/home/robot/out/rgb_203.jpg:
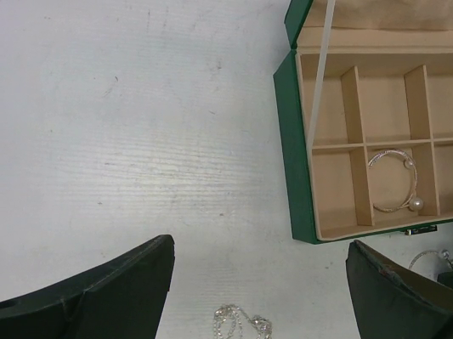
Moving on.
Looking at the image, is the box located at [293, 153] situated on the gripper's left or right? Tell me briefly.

Right, that's it.

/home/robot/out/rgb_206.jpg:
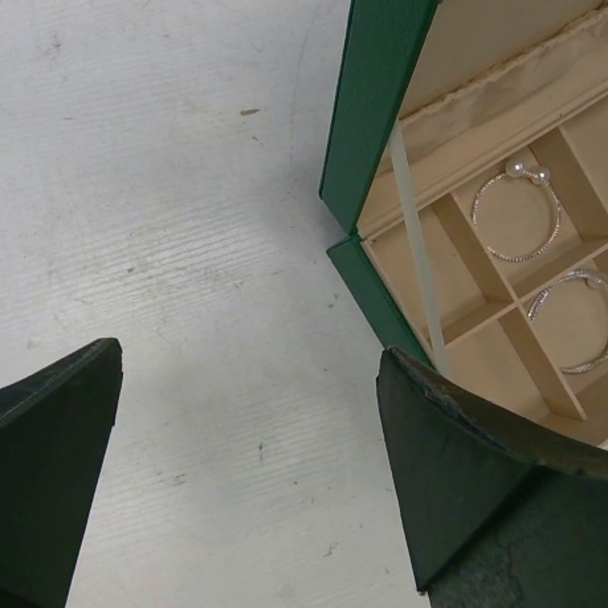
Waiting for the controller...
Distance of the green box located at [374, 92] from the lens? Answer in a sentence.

I'd say 167mm.

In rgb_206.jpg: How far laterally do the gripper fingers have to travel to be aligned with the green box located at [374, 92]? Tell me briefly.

Maybe 39mm to the right.

